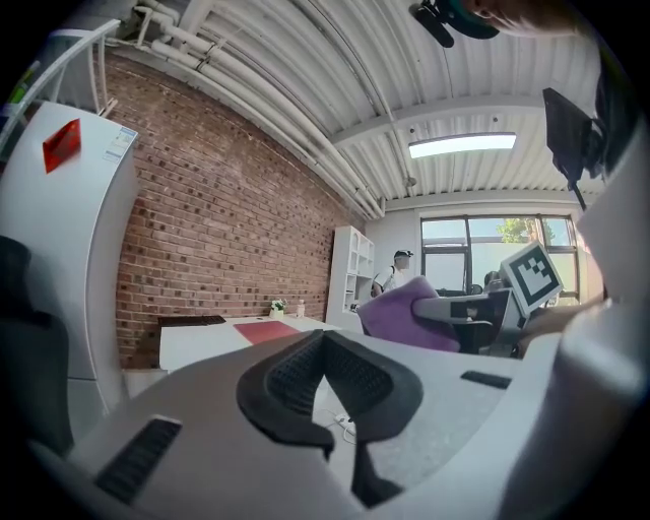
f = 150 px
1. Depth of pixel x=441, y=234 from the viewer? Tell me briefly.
Somewhere near 8.9 feet.
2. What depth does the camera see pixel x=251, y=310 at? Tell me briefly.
Roughly 4.0 feet.
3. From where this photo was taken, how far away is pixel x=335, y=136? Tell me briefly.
Somewhere near 5.2 feet.
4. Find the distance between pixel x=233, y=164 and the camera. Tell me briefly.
About 3.5 feet.
